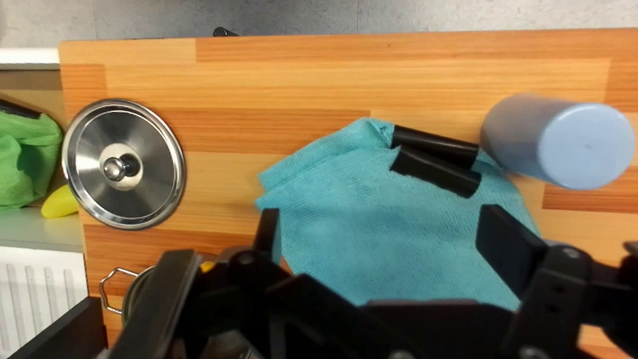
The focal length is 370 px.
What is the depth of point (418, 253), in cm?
24.9
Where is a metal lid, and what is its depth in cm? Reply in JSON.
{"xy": [125, 165], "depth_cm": 27.3}
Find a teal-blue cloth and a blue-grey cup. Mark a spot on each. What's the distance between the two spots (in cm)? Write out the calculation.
Teal-blue cloth: pixel (389, 240), depth ~ 25.0 cm
Blue-grey cup: pixel (583, 145), depth ~ 16.7 cm
Offset in the image plane ~ 9.2 cm
Depth offset = 25.0 - 16.7 = 8.3 cm
Total distance = sqrt(offset in the image plane**2 + depth offset**2) = sqrt(9.2**2 + 8.3**2) = 12.4 cm
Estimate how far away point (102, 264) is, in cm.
30.2
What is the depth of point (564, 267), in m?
0.109
